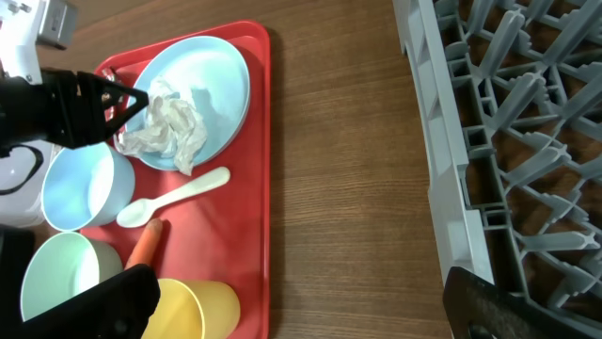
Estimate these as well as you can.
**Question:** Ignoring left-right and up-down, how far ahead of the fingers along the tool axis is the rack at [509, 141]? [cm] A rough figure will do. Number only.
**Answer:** 19

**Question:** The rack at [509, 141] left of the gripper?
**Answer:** no

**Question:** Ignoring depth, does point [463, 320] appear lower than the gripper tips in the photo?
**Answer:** yes

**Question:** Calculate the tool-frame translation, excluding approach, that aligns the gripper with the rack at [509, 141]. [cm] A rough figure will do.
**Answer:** 19 to the right, 2 down

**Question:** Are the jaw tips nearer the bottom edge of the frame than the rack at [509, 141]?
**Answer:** yes

